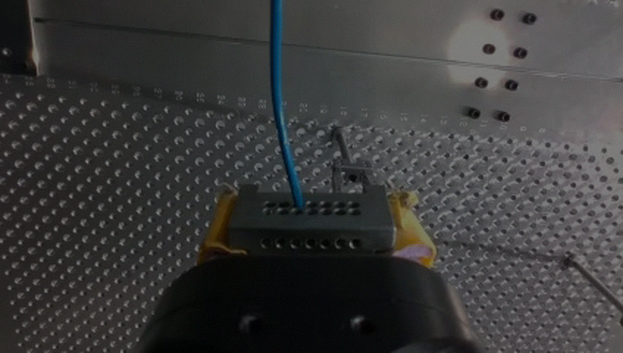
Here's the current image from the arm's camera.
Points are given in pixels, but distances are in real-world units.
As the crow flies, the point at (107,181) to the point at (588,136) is 512mm.
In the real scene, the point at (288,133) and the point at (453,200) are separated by 197mm, point to point.
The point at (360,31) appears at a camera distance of 427mm.
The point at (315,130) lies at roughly 463mm from the camera.
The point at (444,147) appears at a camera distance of 470mm.
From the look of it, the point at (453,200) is 492mm from the camera.
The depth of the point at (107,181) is 480mm.
